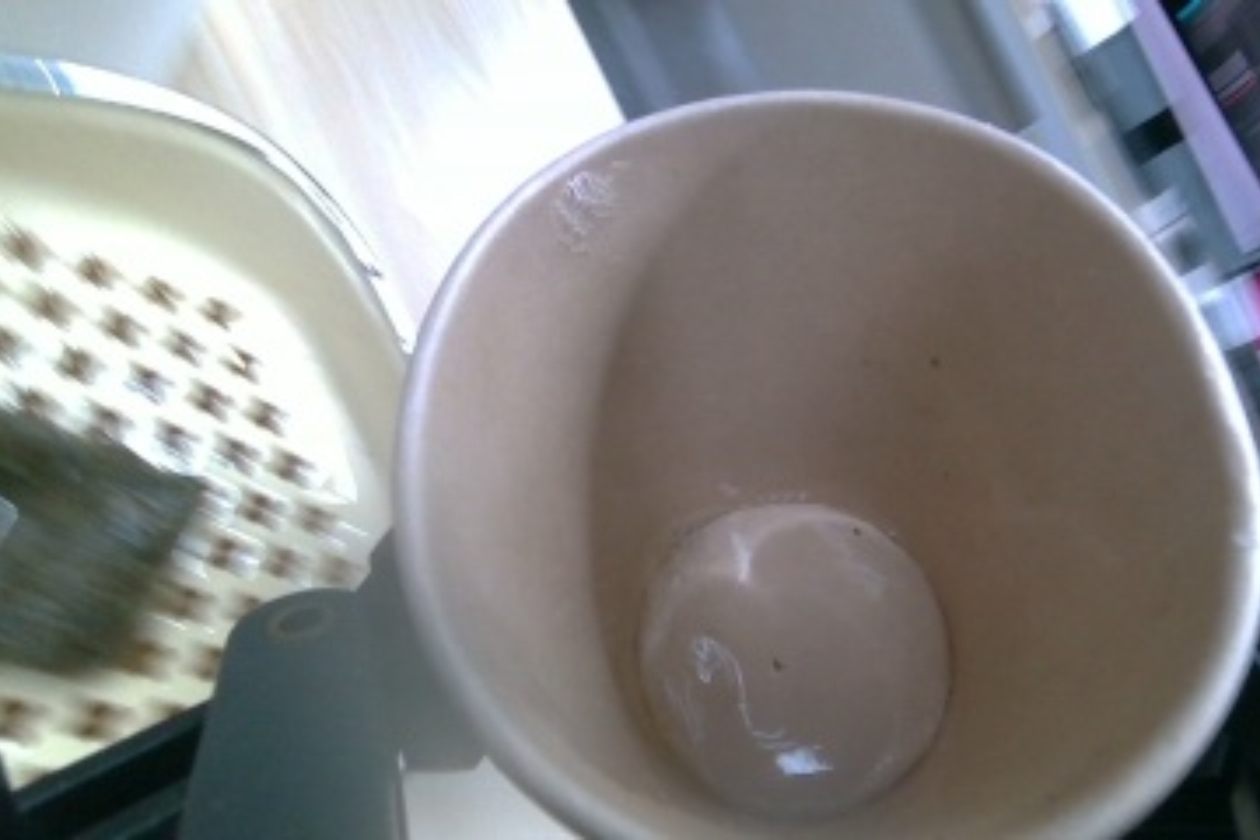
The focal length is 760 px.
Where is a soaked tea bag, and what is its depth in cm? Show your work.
Position in the image: (78, 516)
Endpoints: (31, 664), (87, 440)
Size in the image = √((87 − 31)² + (664 − 440)²) = 231 px
Actual size ≈ 3.9 cm
Depth = focal length × actual size ÷ size in the image = 760 × 3.9 ÷ 231 = 12.8 cm
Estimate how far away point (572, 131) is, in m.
0.443
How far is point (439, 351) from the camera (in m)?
0.077
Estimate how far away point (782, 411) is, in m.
0.131
